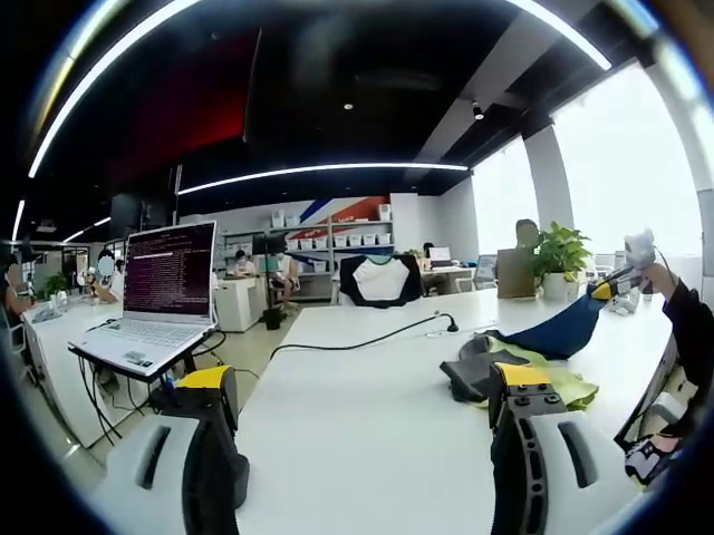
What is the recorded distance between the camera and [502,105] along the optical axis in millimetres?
2104

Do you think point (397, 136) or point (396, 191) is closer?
point (397, 136)

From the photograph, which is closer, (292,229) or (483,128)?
(483,128)

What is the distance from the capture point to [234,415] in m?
0.080

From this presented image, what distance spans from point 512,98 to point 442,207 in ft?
12.401

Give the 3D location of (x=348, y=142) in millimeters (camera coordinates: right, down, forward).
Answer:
(-287, -2049, 3517)

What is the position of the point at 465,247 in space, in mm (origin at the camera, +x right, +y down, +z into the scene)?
(2149, -364, 4704)

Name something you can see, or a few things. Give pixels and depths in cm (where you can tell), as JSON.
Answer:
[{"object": "table", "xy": [369, 414], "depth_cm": 32.0}, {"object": "black cable", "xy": [357, 343]}, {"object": "plant", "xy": [558, 260], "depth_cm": 77.9}]

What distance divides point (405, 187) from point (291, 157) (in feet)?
9.472

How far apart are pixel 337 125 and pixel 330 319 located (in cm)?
305.7

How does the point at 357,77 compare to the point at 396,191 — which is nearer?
the point at 357,77

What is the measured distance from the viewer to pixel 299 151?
3.630 m

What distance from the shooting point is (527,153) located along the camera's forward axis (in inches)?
96.60

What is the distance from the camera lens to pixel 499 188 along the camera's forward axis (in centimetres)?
337.4

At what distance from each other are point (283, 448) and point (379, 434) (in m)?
0.137

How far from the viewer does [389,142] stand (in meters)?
3.559

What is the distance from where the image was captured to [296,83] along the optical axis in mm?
1944

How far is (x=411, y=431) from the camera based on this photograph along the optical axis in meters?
0.267
